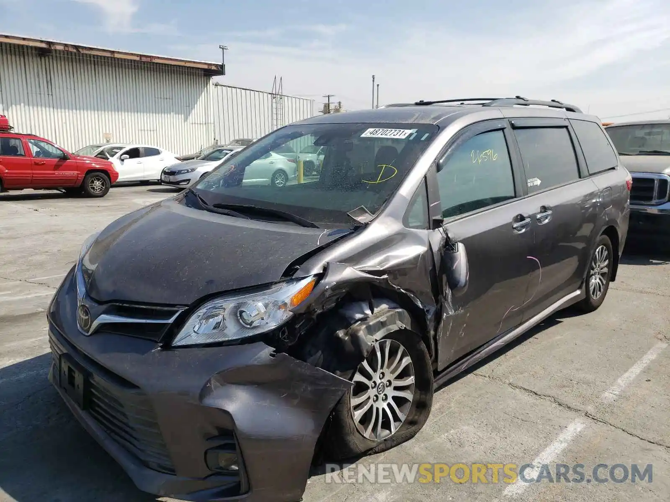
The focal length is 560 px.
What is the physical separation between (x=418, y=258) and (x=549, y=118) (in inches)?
90.4

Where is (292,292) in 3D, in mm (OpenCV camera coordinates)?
(-181, 177, 2391)

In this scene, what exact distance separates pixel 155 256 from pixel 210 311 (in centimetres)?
56

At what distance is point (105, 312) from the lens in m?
2.53

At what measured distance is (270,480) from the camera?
221cm

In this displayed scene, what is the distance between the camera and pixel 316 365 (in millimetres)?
2383

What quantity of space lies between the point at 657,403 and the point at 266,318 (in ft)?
9.08

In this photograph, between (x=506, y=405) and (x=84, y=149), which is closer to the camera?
(x=506, y=405)

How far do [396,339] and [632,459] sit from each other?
145 cm

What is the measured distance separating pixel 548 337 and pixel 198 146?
24269mm

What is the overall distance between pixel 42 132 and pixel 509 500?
2327cm

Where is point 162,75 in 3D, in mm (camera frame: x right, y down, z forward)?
(-7752, -7865, 24969)

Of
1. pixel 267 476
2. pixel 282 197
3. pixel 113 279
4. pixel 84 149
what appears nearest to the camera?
pixel 267 476

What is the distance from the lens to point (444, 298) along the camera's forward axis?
3.05 m

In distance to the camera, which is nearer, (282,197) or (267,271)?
(267,271)

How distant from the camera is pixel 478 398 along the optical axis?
356 cm

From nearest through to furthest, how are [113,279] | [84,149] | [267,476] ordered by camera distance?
[267,476] < [113,279] < [84,149]

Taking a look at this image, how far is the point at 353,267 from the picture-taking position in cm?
261

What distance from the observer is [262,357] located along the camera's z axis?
225 cm

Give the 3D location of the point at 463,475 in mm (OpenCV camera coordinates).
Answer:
(644, 1126, 2793)

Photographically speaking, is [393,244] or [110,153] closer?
[393,244]

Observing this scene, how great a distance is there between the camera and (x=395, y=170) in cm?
317

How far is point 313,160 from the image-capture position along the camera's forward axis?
11.9 ft
